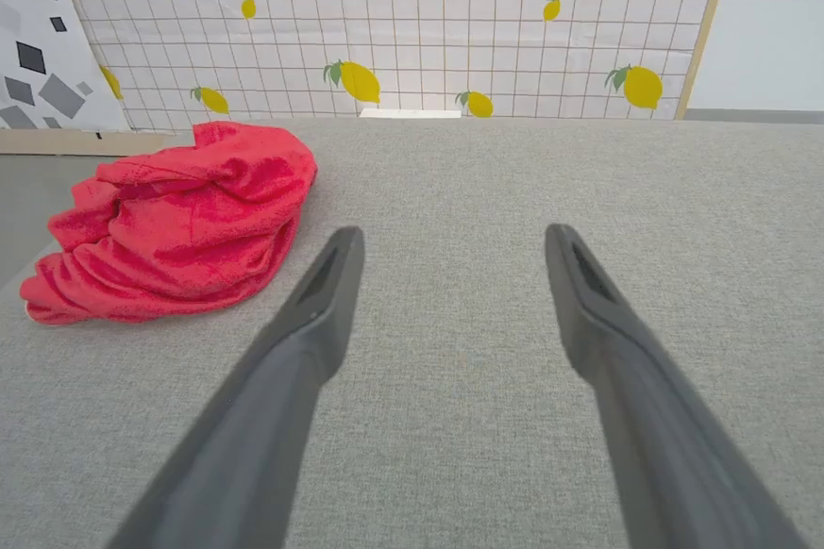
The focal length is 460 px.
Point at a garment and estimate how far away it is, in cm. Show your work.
Location: (177, 221)
Opposite edges: (21, 296), (316, 172)
Span in the image = √((316 − 21)² + (296 − 172)²) = 320 px
Physical span ≈ 19.4 cm
Depth = focal length × physical span ÷ span in the image = 460 × 19.4 ÷ 320 = 27.9 cm
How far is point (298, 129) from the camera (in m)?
0.484
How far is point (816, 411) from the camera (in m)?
0.218
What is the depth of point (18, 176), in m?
1.127
